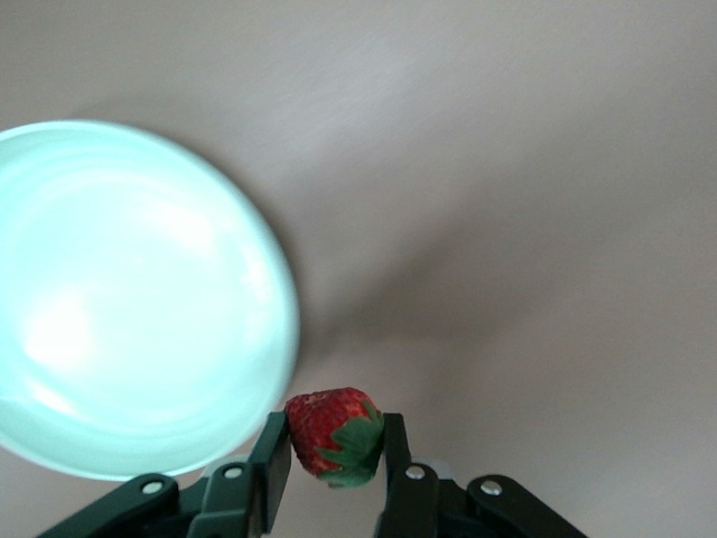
<question>In this picture, how far from the camera is the pale mint-green plate seen at 123,304?</question>
<answer>24.5 cm</answer>
<question>Say how far the pale mint-green plate seen at 123,304 is from the red strawberry seen at 332,433.</question>
<answer>16.7 cm</answer>
<question>The red strawberry seen at 332,433 — depth?</question>
<answer>14.1 cm</answer>
<question>Give the depth of point 458,460 relative to the camera.</question>
<answer>27.7 cm</answer>
<question>Which lies at the greater depth: point 46,62 or point 245,503?</question>
<answer>point 46,62</answer>
<question>what depth is point 133,257 at</question>
<answer>23.8 cm</answer>
<question>Tell me the distance from the viewpoint to point 20,309.</question>
<answer>24.3 cm</answer>
